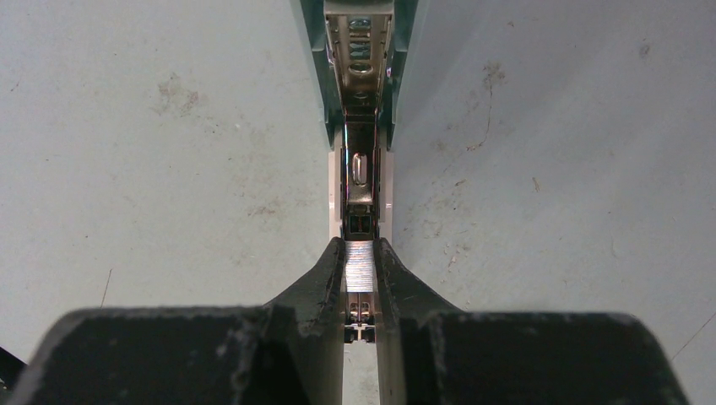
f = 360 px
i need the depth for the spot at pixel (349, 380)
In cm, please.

Maybe 19.3 cm.

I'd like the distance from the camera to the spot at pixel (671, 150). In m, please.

Roughly 0.172 m from the viewpoint.

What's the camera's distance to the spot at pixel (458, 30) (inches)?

Roughly 6.5 in from the viewpoint.

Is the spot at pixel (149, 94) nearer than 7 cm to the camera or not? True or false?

False.

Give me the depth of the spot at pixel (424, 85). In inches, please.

It's 6.6 in away.

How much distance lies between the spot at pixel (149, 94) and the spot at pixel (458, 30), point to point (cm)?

I get 14.7 cm.

